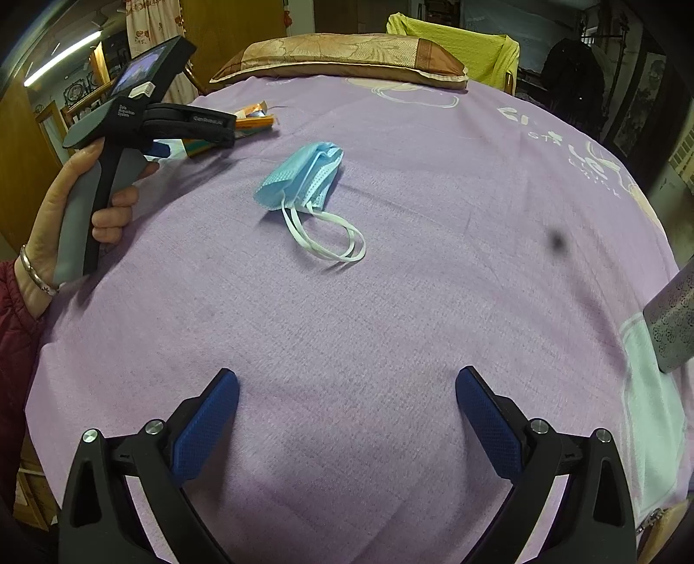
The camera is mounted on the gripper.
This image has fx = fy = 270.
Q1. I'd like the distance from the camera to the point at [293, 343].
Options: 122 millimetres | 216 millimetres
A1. 122 millimetres

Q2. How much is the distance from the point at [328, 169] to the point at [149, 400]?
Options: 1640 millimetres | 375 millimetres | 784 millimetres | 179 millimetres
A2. 179 millimetres

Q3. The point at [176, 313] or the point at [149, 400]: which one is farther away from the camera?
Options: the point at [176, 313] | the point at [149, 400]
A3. the point at [176, 313]

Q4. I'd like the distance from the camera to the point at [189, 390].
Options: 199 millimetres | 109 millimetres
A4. 109 millimetres

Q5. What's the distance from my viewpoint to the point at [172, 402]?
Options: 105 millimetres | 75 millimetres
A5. 105 millimetres

